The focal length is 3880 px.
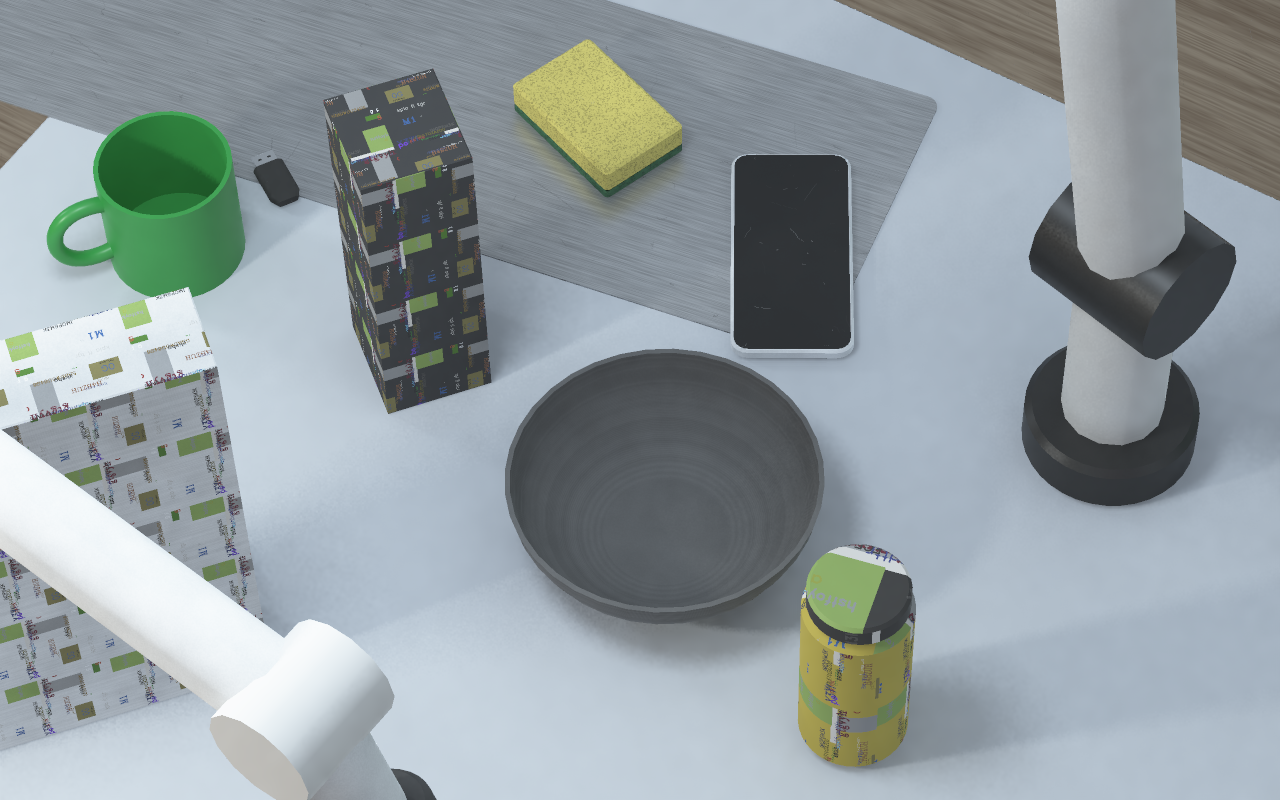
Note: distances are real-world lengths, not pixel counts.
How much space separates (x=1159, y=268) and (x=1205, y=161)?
147.6 cm

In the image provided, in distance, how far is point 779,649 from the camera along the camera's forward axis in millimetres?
2192

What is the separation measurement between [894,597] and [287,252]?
51.3cm

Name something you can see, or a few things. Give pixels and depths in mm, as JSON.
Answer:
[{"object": "mug", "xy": [161, 206], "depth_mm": 2382}, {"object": "sponge", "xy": [597, 118], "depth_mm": 2388}]

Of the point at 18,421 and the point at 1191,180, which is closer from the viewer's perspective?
the point at 18,421

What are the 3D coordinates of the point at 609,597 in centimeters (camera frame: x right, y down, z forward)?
(-1.7, 11.2, 219.9)

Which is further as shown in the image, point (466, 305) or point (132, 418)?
point (466, 305)

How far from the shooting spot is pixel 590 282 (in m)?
2.345

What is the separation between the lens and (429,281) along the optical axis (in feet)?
7.236

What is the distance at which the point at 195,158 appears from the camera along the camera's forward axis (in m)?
2.358

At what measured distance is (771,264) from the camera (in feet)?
7.678

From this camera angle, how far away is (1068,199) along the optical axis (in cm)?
211.5

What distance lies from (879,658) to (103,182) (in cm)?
58.9

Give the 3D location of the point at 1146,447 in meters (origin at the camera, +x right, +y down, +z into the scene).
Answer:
(0.291, 0.027, 2.225)

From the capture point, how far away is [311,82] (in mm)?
2442

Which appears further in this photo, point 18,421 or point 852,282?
point 852,282

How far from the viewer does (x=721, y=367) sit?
2240mm

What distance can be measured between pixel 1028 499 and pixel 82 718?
55.6 cm
